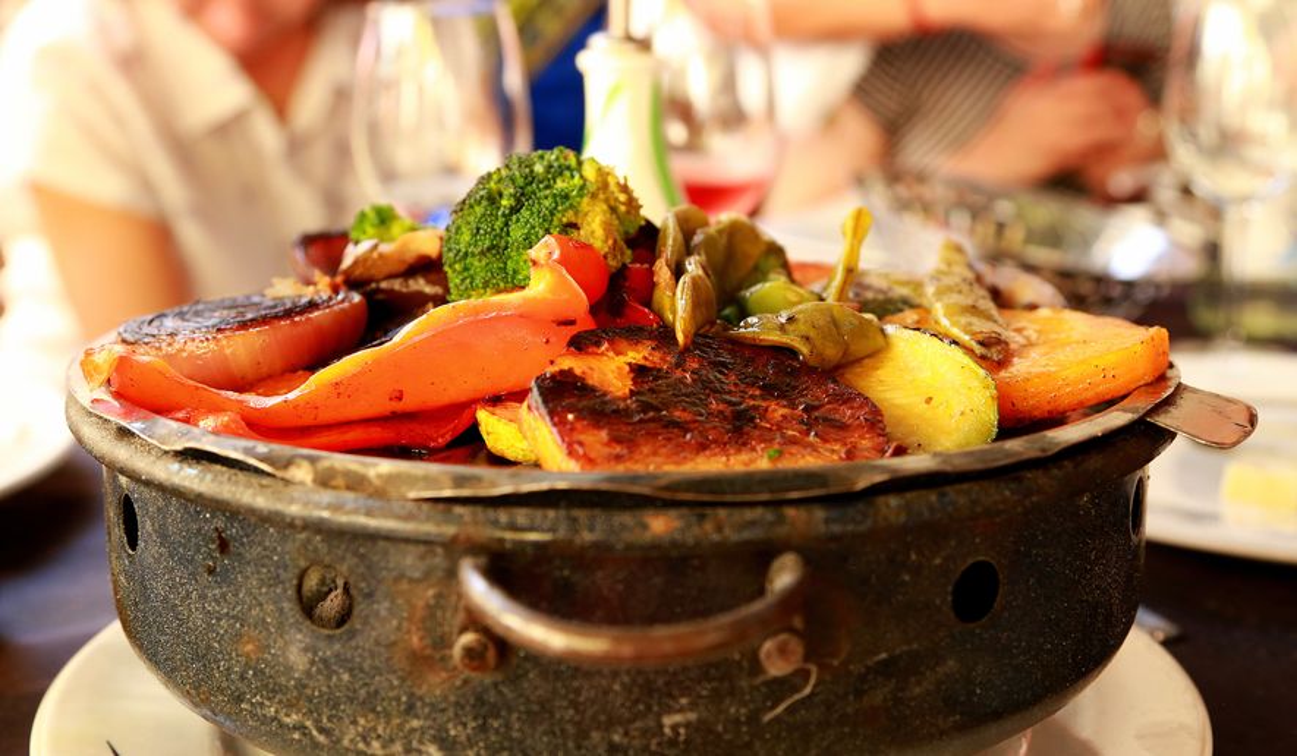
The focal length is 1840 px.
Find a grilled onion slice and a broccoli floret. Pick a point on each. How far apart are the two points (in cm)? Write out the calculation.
Grilled onion slice: pixel (249, 336), depth ~ 48.8 cm
Broccoli floret: pixel (534, 217), depth ~ 50.4 cm
Gap across the image ~ 8.2 cm
Depth gap = 50.4 - 48.8 = 1.6 cm
Total distance = sqrt(gap across the image**2 + depth gap**2) = sqrt(8.2**2 + 1.6**2) = 8.4 cm
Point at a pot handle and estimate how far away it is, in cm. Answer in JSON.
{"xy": [632, 636], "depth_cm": 38.2}
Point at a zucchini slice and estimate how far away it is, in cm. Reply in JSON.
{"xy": [926, 391], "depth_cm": 47.0}
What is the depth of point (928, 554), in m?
0.429
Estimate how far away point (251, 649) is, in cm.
44.5
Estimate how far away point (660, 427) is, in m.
0.434
